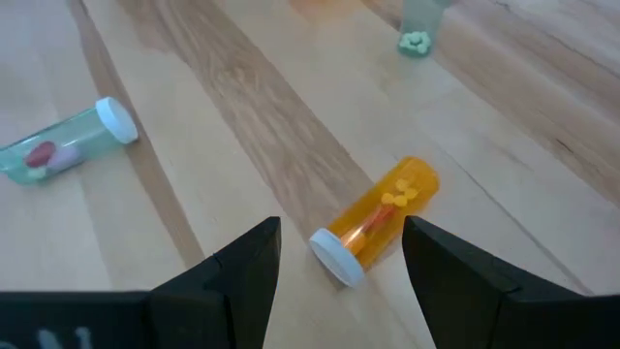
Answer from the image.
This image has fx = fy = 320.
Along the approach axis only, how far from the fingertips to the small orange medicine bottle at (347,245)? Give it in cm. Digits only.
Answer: 1.8
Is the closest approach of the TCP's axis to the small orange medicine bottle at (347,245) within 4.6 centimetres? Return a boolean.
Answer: True
